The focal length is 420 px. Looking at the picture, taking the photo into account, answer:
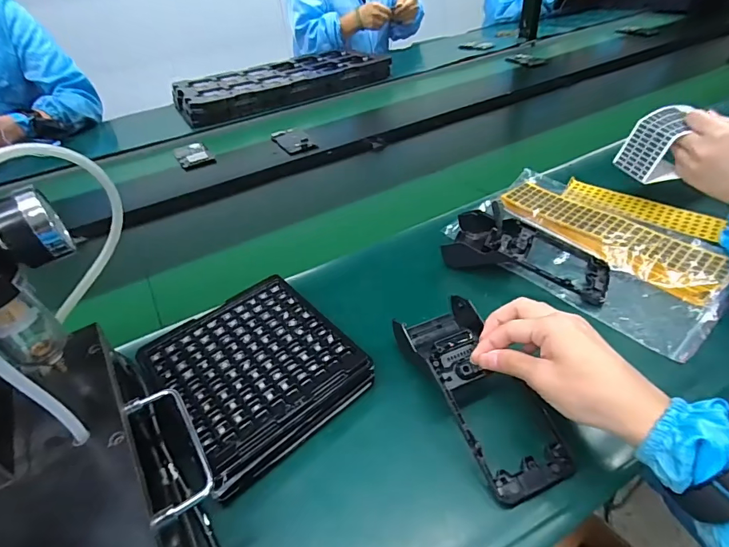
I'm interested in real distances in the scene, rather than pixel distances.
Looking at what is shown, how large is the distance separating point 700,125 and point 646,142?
5.8cm

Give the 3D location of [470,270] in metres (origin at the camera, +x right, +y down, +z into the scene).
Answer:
(0.128, -0.003, 0.512)

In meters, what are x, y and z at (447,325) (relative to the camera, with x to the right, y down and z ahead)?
(0.087, 0.055, 0.446)

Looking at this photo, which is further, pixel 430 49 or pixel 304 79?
pixel 430 49

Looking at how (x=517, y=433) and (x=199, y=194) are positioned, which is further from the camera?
(x=199, y=194)

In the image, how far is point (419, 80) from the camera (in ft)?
4.164

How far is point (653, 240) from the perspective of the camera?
0.500m

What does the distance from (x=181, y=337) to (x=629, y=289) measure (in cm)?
47.8

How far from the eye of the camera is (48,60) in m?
1.101

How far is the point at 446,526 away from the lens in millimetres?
313

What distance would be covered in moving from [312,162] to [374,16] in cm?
91.2

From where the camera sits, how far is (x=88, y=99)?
1.151m

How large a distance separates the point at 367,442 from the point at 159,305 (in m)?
0.328

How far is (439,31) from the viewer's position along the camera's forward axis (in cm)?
224.3

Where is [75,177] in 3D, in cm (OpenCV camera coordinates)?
(-55.5, -18.3, 79.1)

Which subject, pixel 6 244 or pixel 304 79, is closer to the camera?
pixel 6 244

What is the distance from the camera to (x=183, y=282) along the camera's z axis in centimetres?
58.1

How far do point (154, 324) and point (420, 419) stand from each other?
336 millimetres

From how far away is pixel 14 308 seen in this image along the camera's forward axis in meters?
0.223

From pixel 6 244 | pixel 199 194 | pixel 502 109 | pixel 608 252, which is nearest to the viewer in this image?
pixel 6 244

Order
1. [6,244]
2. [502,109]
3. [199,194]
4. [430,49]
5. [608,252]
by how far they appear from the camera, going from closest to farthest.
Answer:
[6,244]
[608,252]
[199,194]
[502,109]
[430,49]

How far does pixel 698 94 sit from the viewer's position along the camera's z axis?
3.201ft

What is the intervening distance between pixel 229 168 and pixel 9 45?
0.800 metres
